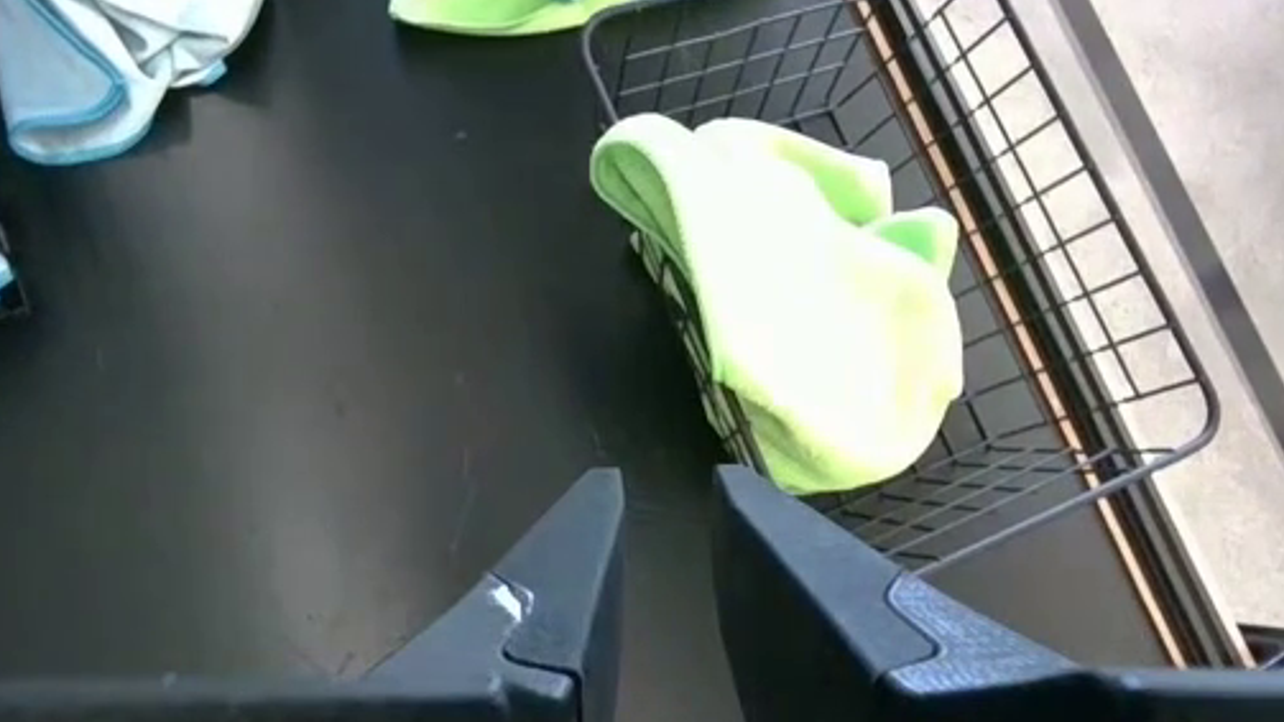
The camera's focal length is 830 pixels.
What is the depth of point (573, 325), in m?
0.469
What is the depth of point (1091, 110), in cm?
166.6
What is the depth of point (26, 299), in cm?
42.3
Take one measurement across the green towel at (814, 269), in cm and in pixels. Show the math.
Actual size ≈ 20.6 cm
Endpoints: (724, 121), (923, 448)
Size in pixels = √((923 − 724)² + (448 − 121)²) = 383 px
